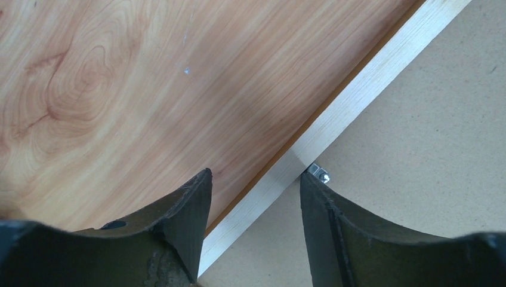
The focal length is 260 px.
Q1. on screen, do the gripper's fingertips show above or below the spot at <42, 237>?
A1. Above.

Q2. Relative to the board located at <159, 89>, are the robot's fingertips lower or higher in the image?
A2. Lower.

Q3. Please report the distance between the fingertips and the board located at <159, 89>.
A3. 3.1 in.

